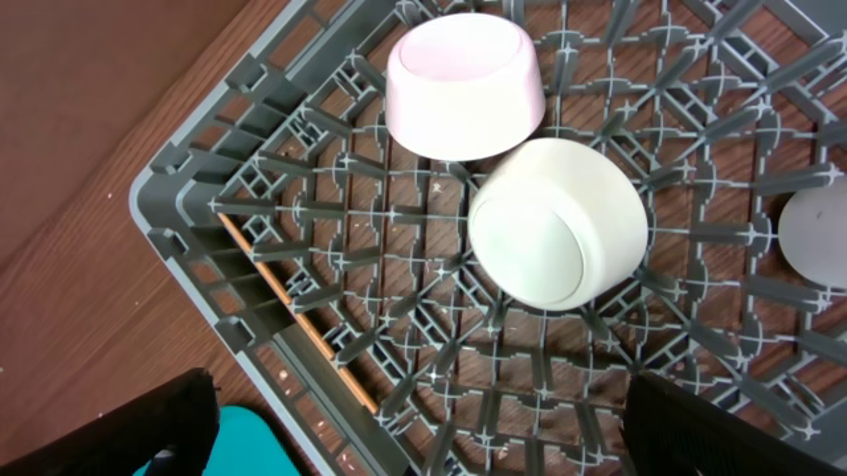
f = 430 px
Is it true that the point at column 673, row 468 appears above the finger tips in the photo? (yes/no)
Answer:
No.
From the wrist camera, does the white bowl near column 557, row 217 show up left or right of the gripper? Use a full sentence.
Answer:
In the photo, the white bowl near column 557, row 217 is found to the right of the gripper.
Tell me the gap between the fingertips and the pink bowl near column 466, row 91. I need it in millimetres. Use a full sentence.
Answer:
Distance from the claw tips to the pink bowl near column 466, row 91 is estimated at 212 millimetres.
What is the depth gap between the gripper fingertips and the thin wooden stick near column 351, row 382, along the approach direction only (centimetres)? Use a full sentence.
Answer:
Along the gripper's pointing direction, the thin wooden stick near column 351, row 382 lies ahead of the fingertips by 22.4 centimetres.
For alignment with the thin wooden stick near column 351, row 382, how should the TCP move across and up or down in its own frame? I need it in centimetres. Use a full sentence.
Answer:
Aligning the claw with the thin wooden stick near column 351, row 382 in the end effector's frame takes 6.3 centimetres left and 20.9 centimetres down.
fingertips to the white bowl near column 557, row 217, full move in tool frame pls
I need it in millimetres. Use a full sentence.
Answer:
The hand-frame displacement from the fingertips to the white bowl near column 557, row 217 is 79 millimetres right, 22 millimetres down and 159 millimetres forward.
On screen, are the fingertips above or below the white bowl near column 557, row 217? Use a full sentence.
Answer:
In the photo, the fingertips are below the white bowl near column 557, row 217.
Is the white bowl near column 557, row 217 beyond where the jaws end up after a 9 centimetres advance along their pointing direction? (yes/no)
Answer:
yes
